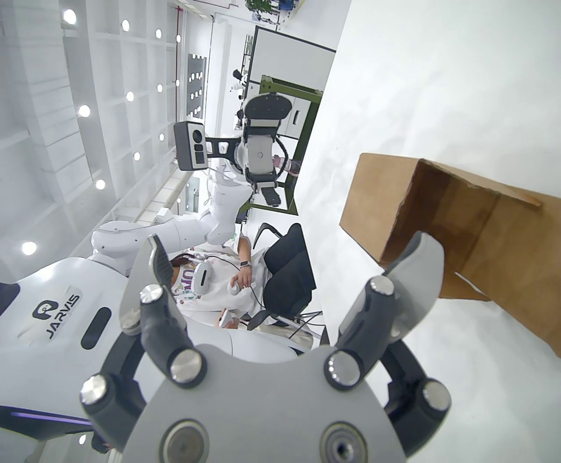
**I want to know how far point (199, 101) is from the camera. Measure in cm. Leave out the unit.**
590.2

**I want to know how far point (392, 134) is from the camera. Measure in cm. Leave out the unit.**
28.4

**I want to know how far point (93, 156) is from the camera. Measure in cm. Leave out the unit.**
423.0

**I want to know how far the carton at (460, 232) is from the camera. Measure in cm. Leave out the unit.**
17.1

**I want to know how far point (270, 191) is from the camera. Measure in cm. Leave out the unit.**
29.8

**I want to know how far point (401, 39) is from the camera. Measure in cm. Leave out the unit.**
27.9

